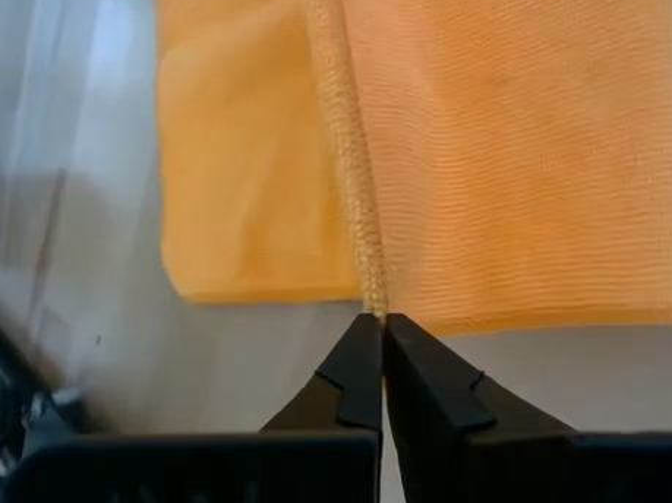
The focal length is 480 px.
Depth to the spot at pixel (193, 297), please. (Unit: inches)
approximately 10.3 in
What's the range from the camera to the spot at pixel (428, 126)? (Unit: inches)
approximately 6.3 in
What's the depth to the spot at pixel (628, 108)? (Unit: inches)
approximately 5.7 in
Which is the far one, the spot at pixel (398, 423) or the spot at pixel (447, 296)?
the spot at pixel (447, 296)
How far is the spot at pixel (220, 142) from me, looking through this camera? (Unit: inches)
approximately 9.6 in
